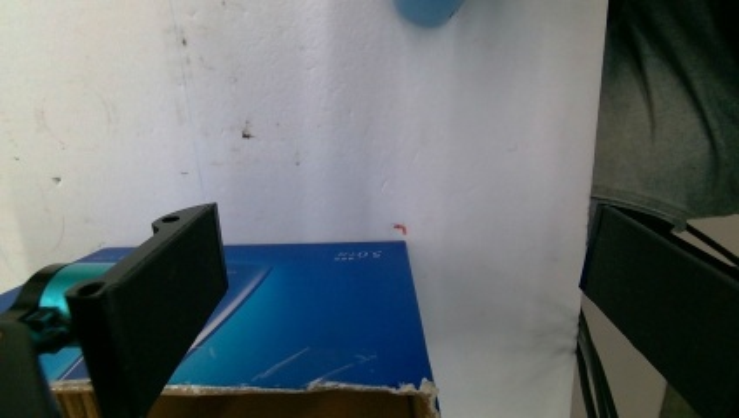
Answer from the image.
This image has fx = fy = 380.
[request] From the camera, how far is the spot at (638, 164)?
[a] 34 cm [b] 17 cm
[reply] [a] 34 cm
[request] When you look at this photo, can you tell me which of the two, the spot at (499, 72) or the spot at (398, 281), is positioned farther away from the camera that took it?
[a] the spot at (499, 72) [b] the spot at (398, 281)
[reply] [a] the spot at (499, 72)
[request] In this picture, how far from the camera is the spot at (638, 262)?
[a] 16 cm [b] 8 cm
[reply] [b] 8 cm
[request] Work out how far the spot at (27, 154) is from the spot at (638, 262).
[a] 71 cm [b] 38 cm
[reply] [b] 38 cm
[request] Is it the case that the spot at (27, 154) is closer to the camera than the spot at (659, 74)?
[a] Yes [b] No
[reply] [a] Yes
